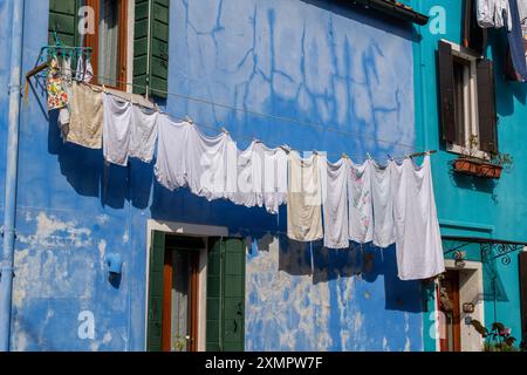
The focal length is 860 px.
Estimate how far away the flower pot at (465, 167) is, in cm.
1268.4
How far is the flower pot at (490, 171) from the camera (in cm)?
1315.6
